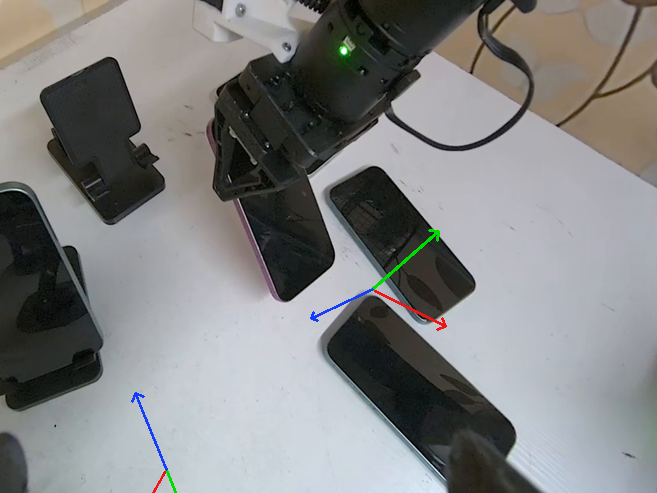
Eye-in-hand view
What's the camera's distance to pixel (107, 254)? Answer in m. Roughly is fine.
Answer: 0.35 m
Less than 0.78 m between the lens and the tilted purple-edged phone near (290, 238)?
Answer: yes
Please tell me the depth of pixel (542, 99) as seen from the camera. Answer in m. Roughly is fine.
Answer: 0.63 m
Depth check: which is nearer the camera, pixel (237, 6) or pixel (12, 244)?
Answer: pixel (12, 244)
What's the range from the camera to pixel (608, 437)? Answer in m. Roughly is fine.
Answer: 0.40 m
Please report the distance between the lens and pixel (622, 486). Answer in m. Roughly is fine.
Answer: 0.39 m
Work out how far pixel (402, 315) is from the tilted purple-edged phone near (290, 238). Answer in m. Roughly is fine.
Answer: 0.13 m
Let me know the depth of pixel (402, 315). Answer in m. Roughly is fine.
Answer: 0.40 m
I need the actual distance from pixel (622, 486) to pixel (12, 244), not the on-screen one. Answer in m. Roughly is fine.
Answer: 0.46 m
